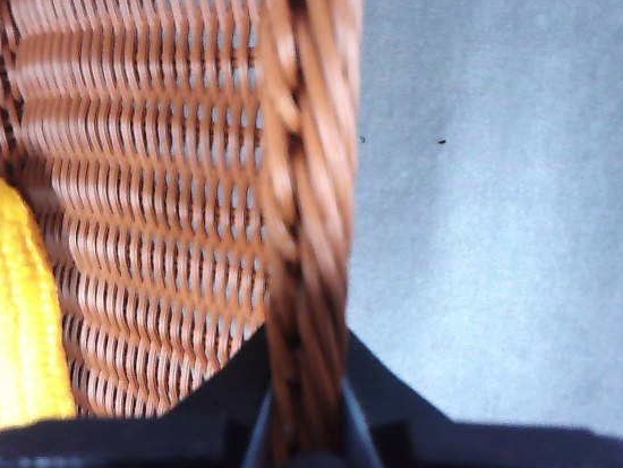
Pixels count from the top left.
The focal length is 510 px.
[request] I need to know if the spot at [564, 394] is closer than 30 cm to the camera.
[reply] no
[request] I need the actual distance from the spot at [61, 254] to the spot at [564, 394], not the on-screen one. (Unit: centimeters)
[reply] about 33.4 cm
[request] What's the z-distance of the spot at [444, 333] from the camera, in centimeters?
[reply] about 35.5 cm
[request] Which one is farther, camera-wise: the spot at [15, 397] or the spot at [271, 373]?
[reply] the spot at [15, 397]
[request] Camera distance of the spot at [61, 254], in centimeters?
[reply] about 21.0 cm
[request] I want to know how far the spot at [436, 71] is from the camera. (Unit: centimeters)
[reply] about 34.0 cm
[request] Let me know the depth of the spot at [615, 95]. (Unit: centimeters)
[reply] about 34.6 cm
